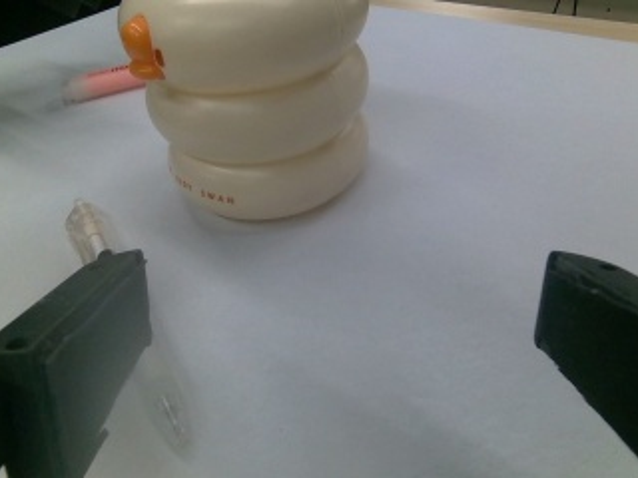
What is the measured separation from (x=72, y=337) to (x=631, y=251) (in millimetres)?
196

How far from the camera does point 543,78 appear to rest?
28.6 centimetres

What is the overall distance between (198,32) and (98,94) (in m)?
0.229

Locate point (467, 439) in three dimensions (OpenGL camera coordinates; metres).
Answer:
(0.044, -0.060, -0.131)

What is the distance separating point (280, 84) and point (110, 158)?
0.153 m

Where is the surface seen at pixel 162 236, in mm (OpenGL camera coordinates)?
(-76, 1, -207)

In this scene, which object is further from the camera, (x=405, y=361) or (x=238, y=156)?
(x=238, y=156)

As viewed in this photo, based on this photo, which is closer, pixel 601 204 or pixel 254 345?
pixel 254 345

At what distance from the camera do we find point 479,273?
0.175m

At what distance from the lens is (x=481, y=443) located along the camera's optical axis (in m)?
0.129

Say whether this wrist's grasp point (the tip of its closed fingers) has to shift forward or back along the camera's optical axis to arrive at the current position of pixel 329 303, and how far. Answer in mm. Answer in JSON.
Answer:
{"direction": "forward", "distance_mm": 57}

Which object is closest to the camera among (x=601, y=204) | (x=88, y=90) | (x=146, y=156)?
(x=601, y=204)

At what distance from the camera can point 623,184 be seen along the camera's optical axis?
8.09 inches

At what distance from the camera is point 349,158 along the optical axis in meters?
0.200

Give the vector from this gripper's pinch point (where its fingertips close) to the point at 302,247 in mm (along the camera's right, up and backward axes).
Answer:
(-12, 2, -81)

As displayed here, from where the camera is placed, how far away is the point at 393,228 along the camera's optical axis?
19.7 cm

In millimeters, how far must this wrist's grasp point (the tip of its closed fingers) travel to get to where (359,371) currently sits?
54

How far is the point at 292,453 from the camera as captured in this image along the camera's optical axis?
0.431ft

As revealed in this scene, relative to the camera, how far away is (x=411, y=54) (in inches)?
13.01

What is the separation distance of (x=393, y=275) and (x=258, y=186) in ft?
0.224

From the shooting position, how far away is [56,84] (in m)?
0.357

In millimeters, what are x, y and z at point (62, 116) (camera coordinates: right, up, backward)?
(-189, 90, -310)

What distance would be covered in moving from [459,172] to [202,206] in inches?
5.07

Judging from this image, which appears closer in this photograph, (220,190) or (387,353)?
(387,353)

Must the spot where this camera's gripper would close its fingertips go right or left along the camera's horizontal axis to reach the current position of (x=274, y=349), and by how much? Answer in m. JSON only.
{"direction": "left", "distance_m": 0.021}

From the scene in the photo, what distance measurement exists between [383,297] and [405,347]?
23 mm

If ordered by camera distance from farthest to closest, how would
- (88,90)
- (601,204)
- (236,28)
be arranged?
(88,90)
(601,204)
(236,28)
